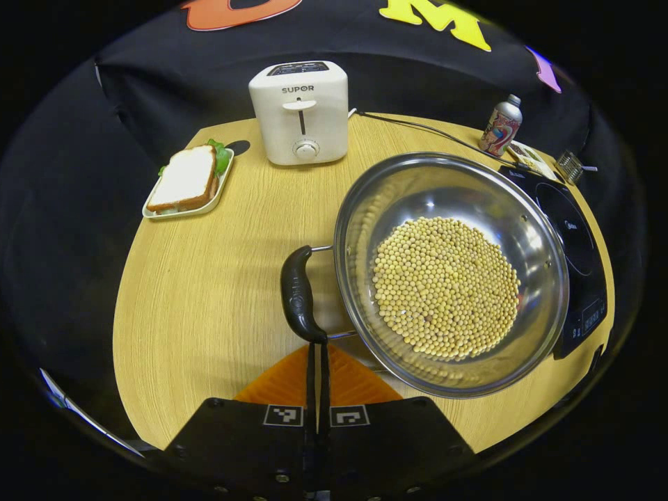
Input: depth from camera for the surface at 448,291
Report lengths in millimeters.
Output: about 216 millimeters
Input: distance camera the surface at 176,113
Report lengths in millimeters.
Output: about 358 millimeters
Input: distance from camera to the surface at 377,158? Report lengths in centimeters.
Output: about 32.4 centimeters
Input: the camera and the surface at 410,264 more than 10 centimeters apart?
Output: yes
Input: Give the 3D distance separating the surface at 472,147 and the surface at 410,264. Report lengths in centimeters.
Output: about 36.7 centimeters
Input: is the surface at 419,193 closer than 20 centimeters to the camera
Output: no
